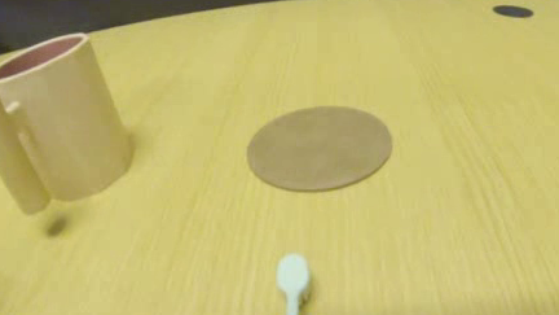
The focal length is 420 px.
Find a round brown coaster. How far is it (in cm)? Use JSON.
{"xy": [322, 147], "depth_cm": 25.0}
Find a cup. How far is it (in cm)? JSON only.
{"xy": [45, 121], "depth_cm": 19.9}
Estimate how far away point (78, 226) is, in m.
0.21
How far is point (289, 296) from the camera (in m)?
0.15
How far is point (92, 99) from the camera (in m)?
0.22
